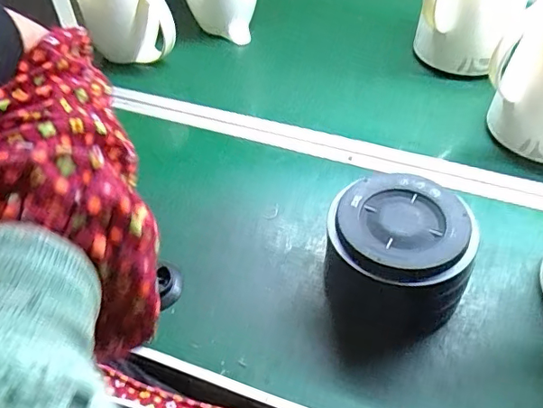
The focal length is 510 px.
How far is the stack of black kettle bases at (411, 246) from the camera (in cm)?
53.4
